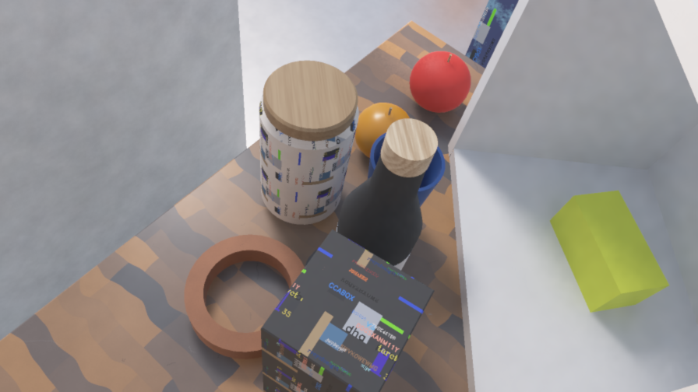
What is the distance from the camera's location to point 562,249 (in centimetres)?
52.2

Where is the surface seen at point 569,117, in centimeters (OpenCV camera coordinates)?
(22.1, -7.9, 52.2)

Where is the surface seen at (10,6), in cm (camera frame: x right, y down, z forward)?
(-41.3, -23.1, 63.3)

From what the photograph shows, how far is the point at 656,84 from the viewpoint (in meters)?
0.479

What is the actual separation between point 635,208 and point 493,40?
0.562 meters

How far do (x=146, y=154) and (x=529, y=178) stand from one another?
0.758 meters

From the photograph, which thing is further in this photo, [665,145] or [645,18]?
[665,145]

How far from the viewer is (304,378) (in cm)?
28.3

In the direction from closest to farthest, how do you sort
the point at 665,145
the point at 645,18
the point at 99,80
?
the point at 645,18 → the point at 665,145 → the point at 99,80

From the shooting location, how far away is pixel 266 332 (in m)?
0.254

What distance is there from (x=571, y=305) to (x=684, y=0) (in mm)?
327

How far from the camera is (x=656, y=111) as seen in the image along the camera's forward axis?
51.0 cm

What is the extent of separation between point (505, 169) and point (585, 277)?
141 millimetres

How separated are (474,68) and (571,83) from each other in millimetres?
200

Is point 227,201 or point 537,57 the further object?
point 227,201

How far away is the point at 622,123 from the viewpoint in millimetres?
527

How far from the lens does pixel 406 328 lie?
264 millimetres

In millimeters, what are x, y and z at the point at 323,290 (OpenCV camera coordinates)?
(-13, 49, 268)

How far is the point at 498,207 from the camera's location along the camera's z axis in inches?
21.25

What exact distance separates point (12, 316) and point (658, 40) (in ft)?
3.750

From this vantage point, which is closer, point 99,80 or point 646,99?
point 646,99

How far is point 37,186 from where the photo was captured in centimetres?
85.1

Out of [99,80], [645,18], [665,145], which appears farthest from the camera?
[99,80]
